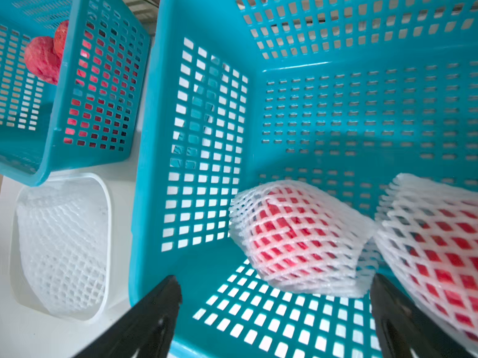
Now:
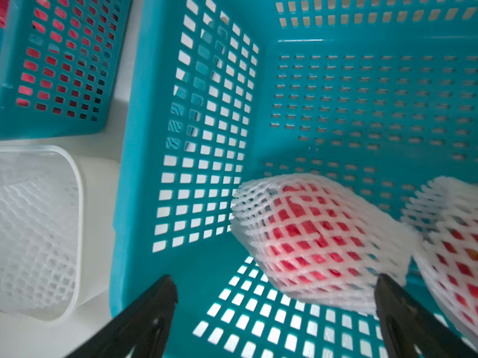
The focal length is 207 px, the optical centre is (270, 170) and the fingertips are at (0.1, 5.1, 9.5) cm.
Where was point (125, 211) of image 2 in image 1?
[139, 218]
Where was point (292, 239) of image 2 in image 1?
[268, 233]
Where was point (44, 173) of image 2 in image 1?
[83, 195]
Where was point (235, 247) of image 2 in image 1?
[233, 250]
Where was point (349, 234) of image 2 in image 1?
[314, 226]
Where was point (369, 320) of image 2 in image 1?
[349, 308]
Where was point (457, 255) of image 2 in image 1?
[405, 239]
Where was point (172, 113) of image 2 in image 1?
[174, 139]
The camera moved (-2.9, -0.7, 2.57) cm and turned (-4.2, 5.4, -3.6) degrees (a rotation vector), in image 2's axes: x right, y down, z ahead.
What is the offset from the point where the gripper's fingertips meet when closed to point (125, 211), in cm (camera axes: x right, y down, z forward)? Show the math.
Match in image 1: (139, 218)
Lens distortion: small
With the camera's turn undone = (139, 218) rotated by (4.2, -5.4, 3.6) degrees = (109, 196)
Shift in x = 109 - 125 = -16 px
Pixels from centre = 109 - 270 = -161 px
Depth = (focal length × move right - pixels from centre × move ahead) / shift = (207 × (-2.9) - (-161) × 2.57) / (-16) = (-600.3 - (-413.77)) / (-16) = -186.53 / (-16) = 11.7 cm
Right of the camera = (x - centre x) × depth / focal length = (125 - 270) × 11.7 / 207 = -8.2 cm
Down from the camera = (y - centre y) × depth / focal length = (211 - 170) × 11.7 / 207 = 2.3 cm
Offset = (right, down, depth) - fingertips = (-8.2, 2.3, 11.7) - (0.1, 5.1, 9.5) = (-8.3, -2.8, 2.2) cm
If I closed now, would that point be between the fingertips? no
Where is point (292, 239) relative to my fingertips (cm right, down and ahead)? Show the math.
Match in image 1: (268, 233)
Lens distortion: small
With the camera's turn undone = (268, 233) rotated by (4.2, -5.4, 3.6) degrees = (245, 216)
Shift in x = 245 - 292 = -47 px
Pixels from centre = 245 - 270 = -25 px
Depth = (focal length × move right - pixels from centre × move ahead) / shift = (207 × (-2.9) - (-25) × 2.57) / (-47) = (-600.3 - (-64.25)) / (-47) = -536.05 / (-47) = 11.4 cm
Right of the camera ≈ 1.2 cm
Down from the camera ≈ 3.6 cm
Offset = (right, down, depth) - fingertips = (1.2, 3.6, 11.4) - (0.1, 5.1, 9.5) = (1.1, -1.5, 1.9) cm
If I closed now, would that point be between the fingertips? no
